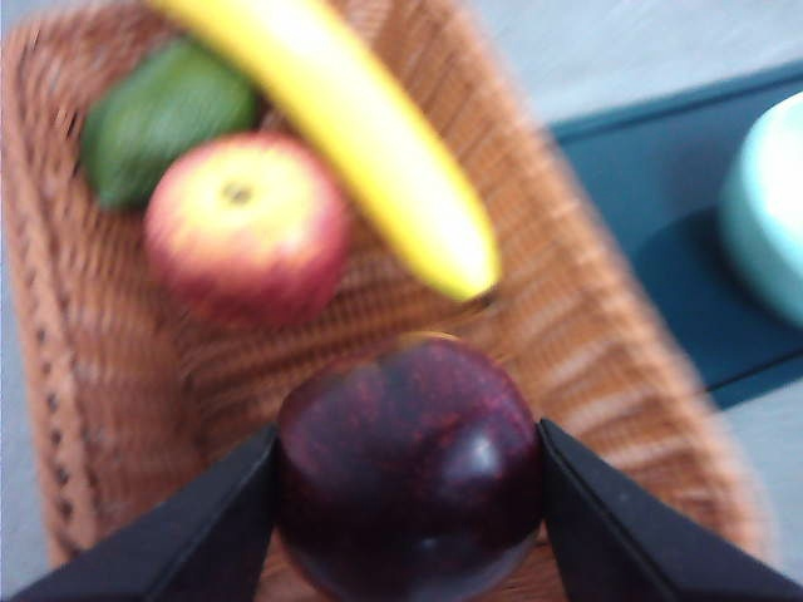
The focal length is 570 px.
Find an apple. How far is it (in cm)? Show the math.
Pixel: (245, 226)
Edges: (144, 221), (350, 231)
Size in pixels = √((350 − 144)² + (231 − 221)²) = 206 px
True size ≈ 6.8 cm
Distance from the camera = focal length × true size / size in pixels = 570 × 6.8 / 206 = 18.8 cm
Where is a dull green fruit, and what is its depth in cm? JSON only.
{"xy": [162, 118], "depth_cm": 21.4}
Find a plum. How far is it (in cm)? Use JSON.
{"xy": [409, 483], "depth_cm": 9.3}
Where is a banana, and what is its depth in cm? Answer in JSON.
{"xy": [365, 139], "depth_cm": 22.2}
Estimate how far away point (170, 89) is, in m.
0.218
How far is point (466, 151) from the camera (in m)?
0.253
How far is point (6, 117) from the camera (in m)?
0.214
